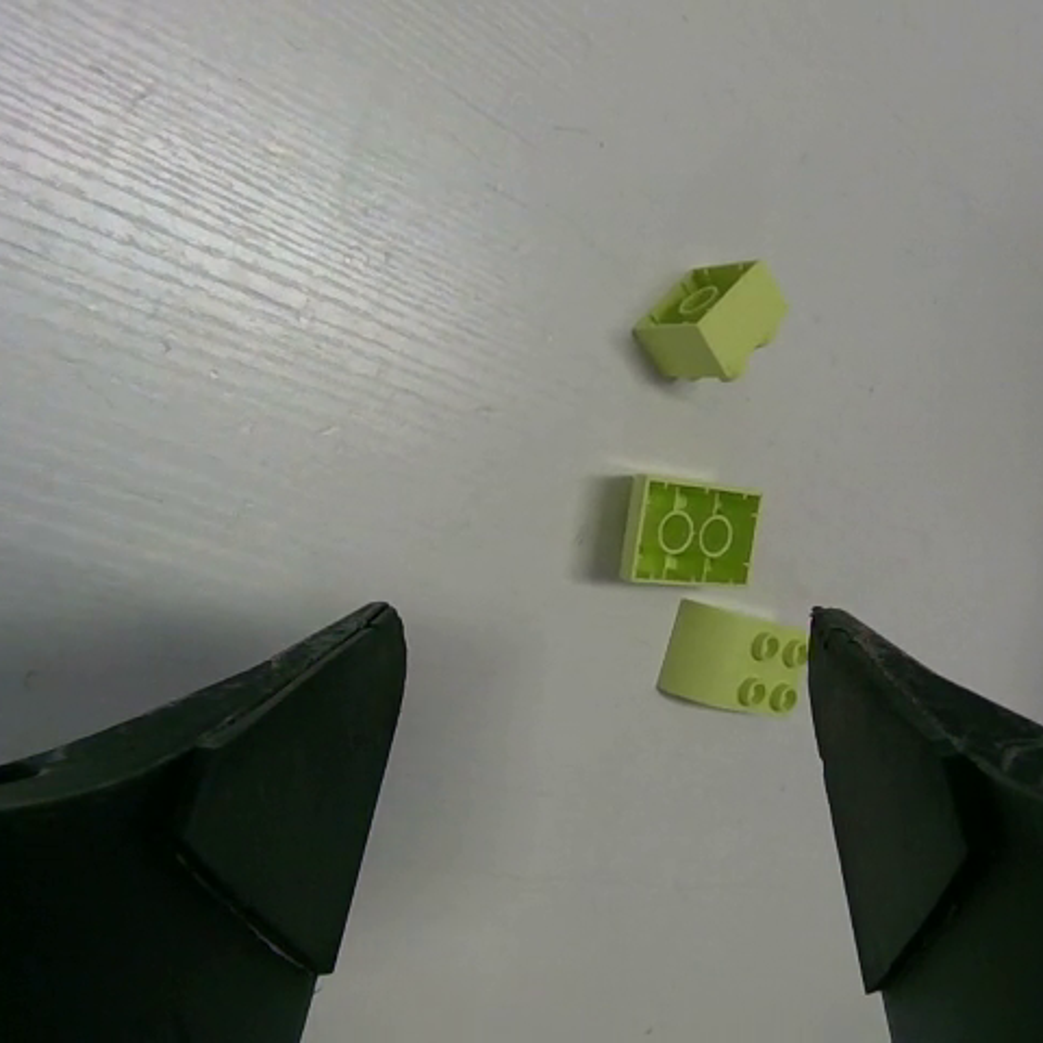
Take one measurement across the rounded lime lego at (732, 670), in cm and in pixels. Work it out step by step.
True size ≈ 3.2 cm
Endpoints: (723, 707), (748, 615)
Size in pixels = √((748 - 723)² + (707 - 615)²) = 95 px
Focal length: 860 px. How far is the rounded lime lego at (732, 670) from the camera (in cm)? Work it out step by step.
Depth = focal length · true size / size in pixels = 860 · 3.2 / 95 = 29.0 cm
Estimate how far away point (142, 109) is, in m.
0.182
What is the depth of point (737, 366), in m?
0.249
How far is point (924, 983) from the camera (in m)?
0.089
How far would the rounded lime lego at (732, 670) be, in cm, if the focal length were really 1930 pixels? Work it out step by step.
Depth = focal length · true size / size in pixels = 1930 · 3.2 / 95 = 65.0 cm
